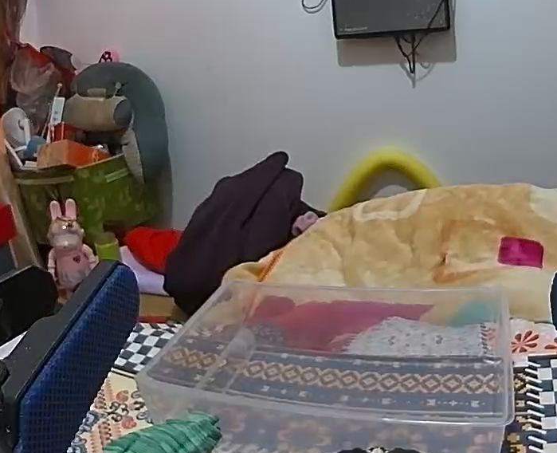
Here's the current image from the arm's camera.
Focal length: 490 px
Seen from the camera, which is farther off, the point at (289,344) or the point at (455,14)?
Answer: The point at (455,14)
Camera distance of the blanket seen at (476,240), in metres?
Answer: 0.85 m
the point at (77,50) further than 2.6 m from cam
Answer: No
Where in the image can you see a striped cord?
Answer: Not in this picture
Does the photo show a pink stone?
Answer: No
